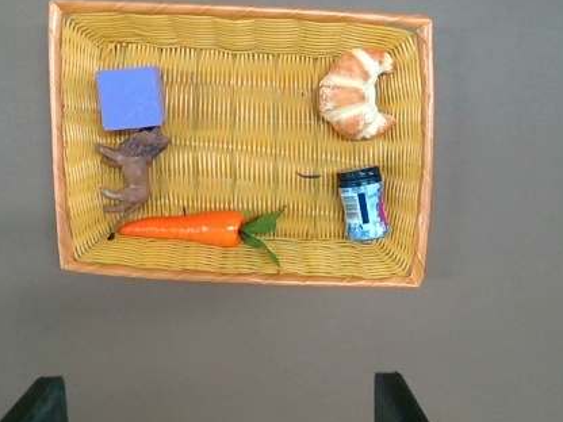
> need width of the tray at column 418, row 135
Report lengths in inches. Digits only.
15.5
> Say the depth of the tray at column 418, row 135. Report lengths in inches. Digits only.
22.0
